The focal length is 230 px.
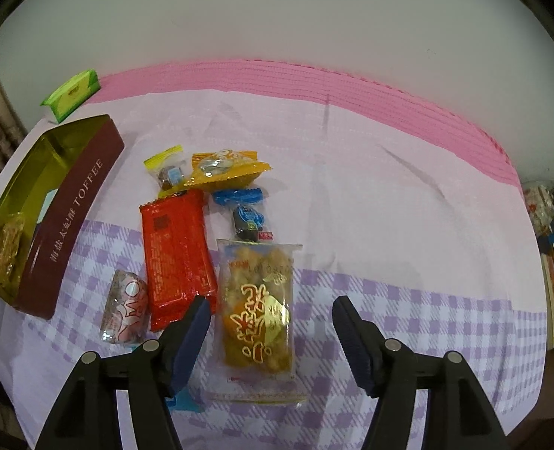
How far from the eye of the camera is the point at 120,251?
0.517 feet

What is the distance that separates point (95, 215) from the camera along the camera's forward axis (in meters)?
0.173

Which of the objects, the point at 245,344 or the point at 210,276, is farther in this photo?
the point at 210,276

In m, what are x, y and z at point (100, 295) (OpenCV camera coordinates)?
(-0.141, 0.054, 0.137)

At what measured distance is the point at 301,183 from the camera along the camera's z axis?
0.673ft

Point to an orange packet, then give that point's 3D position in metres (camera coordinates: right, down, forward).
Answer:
[228, 167], at (-0.034, -0.041, 0.158)

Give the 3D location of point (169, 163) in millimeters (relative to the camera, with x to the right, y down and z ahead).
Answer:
(-93, -55, 179)

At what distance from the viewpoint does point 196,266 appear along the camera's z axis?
0.452 ft

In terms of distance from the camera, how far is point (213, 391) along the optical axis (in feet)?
0.381

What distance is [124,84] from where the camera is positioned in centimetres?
31.9

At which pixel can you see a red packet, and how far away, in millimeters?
(177, 254), 140 millimeters

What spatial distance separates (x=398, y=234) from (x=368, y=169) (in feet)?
0.252

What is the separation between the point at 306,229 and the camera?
0.596 feet

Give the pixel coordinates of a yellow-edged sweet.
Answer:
[166,171]

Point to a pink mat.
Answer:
(309, 83)

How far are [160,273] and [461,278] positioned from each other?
0.859 feet

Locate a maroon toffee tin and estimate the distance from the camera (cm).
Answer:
(73, 225), 15.0 cm

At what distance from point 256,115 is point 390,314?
25.1 cm

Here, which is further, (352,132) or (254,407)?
(352,132)

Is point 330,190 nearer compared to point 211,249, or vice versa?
point 211,249

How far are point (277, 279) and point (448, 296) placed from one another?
16.4 centimetres

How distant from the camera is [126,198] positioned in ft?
0.605
